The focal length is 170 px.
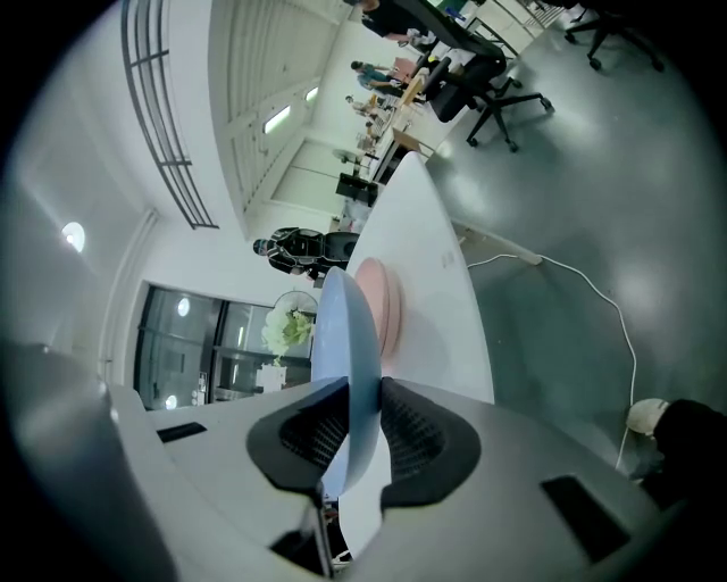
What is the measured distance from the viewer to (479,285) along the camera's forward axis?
39.81 inches

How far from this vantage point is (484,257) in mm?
1005

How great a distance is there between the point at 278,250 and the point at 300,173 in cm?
457.3

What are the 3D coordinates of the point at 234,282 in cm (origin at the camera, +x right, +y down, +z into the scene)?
(-266.2, -25.4, 290.8)

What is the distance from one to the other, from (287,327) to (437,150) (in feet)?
7.472

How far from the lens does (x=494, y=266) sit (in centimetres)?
92.9

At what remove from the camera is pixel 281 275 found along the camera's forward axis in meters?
3.324

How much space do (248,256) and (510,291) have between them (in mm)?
4146

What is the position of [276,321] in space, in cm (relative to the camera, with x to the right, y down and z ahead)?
(-28.5, 8.0, 49.3)

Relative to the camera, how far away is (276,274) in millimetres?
3291

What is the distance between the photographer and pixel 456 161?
1275 mm

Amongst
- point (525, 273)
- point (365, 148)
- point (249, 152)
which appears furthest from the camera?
point (365, 148)

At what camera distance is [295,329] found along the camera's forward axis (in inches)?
20.68

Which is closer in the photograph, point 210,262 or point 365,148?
point 210,262

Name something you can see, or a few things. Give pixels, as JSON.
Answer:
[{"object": "blue plate", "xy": [340, 331]}, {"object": "pink plate", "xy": [382, 300]}]

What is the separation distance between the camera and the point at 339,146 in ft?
17.641

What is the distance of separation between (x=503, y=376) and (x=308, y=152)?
729.8 centimetres

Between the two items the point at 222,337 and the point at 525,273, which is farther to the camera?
the point at 222,337
